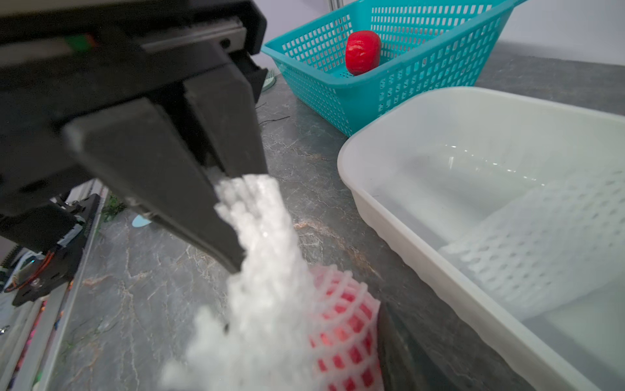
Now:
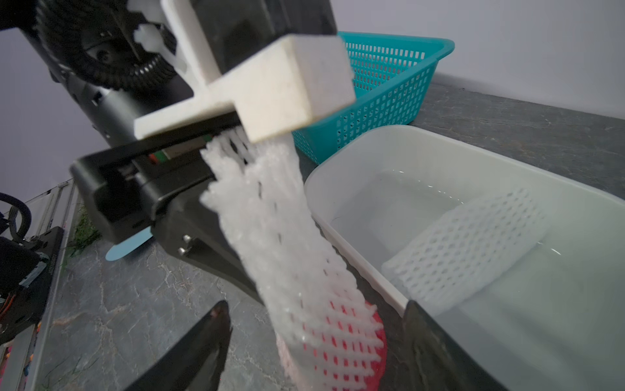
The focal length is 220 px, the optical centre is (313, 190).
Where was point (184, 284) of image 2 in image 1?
[204, 257]
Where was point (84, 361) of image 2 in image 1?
[106, 323]
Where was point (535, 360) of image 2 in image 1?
out of view
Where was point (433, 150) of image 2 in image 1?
[505, 116]
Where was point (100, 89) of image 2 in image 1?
moved
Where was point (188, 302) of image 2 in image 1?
[207, 275]
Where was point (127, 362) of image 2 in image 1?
[144, 330]
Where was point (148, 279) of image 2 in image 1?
[170, 248]
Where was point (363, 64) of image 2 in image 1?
[409, 29]
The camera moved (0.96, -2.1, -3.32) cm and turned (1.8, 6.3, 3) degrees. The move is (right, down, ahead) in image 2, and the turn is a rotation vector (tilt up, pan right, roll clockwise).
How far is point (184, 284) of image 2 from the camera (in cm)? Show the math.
Match in image 1: (204, 257)
Lens distortion: small
Corrected for the turn = (204, 257) rotated by (-1.8, -6.3, -3) degrees = (175, 276)
Disparity in x = 175 - 184 = -9 px, too small to triangulate
Depth by eye ≈ 27.1 cm
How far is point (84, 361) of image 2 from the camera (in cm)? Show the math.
Match in image 1: (106, 323)
Lens distortion: small, but non-square pixels can throw off triangulation
Depth by eye ≈ 23.6 cm
